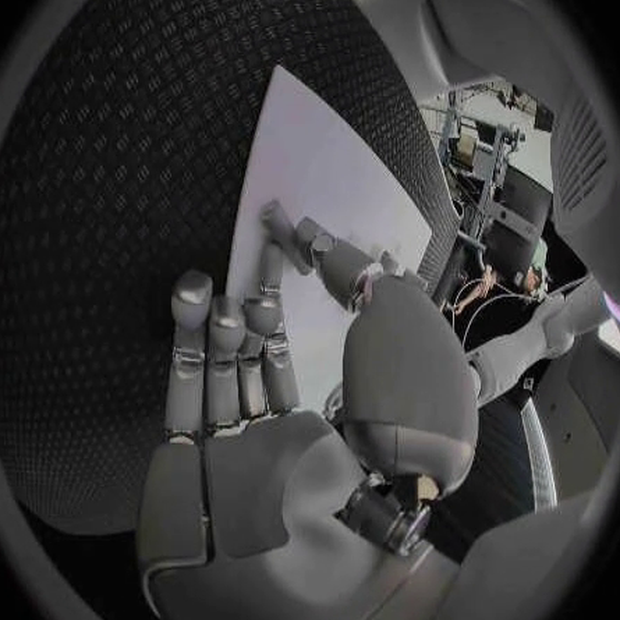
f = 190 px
Depth comparison of point (399,190) and point (257,199): the farther is point (399,190).
The distance from the camera to the board at (319,166) is 11.8 cm.
The estimated depth of point (301,291) from the camera is 16.4 cm.
Behind point (371,222), at a greater camera distance, sits point (415,186), by 3.6 cm.
